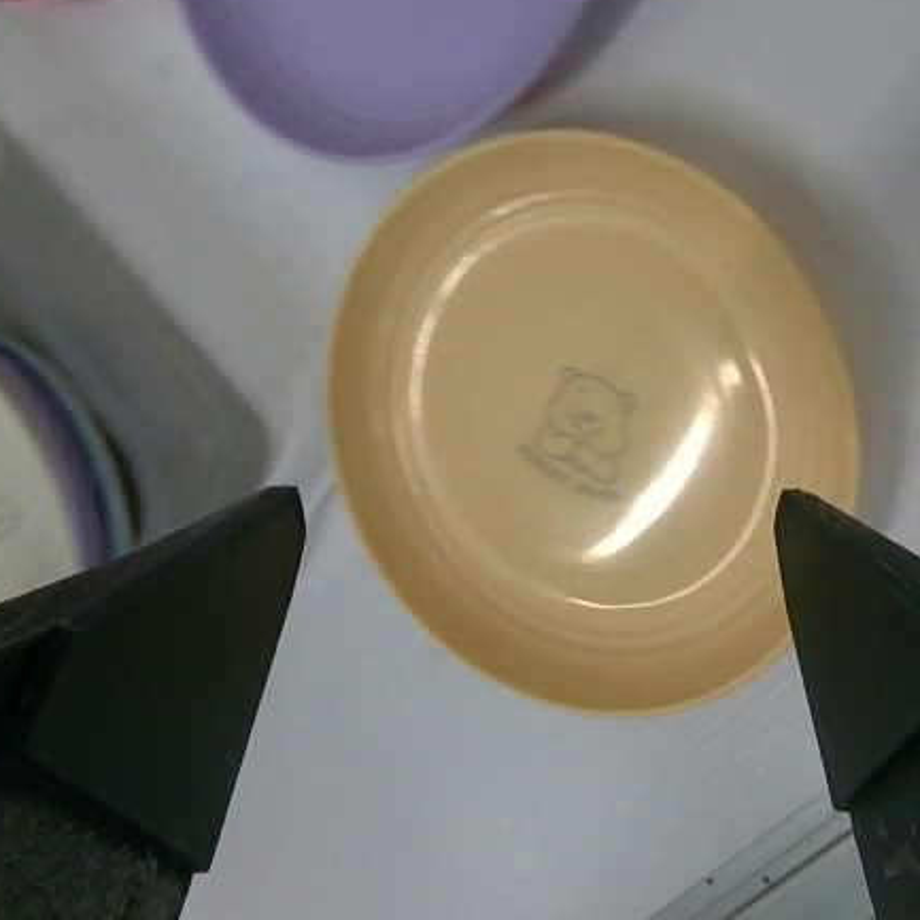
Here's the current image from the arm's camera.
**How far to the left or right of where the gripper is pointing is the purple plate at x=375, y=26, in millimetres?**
left by 67 millimetres

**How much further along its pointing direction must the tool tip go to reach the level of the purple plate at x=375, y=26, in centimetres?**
around 22.3 centimetres

